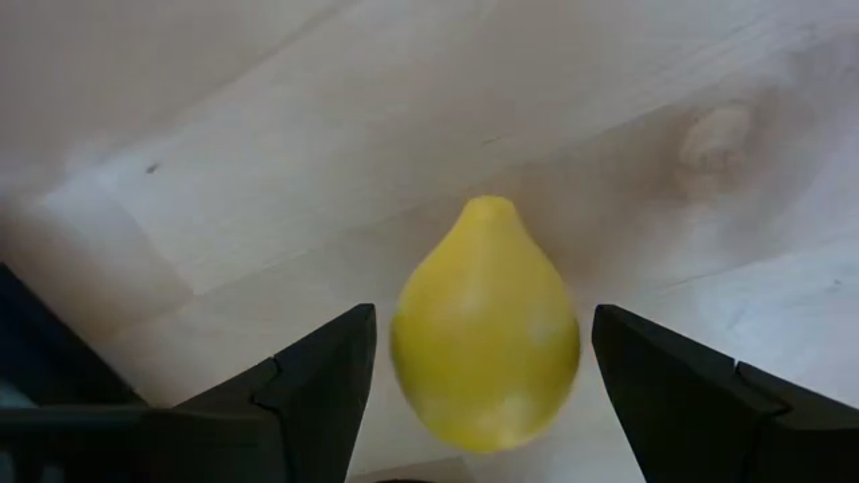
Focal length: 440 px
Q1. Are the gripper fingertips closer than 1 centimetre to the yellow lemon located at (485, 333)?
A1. No.

